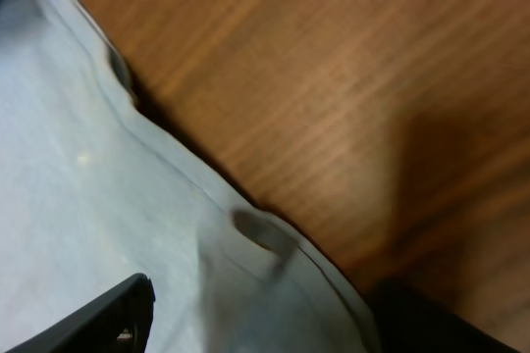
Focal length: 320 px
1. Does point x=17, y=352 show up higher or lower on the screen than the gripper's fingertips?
In the shot, point x=17, y=352 appears lower than the gripper's fingertips.
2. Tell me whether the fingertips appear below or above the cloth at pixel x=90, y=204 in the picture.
The fingertips appear below the cloth at pixel x=90, y=204 in the picture.
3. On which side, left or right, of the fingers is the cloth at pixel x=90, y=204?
My answer: left.
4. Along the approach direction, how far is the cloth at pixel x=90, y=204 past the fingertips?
52 mm ahead.
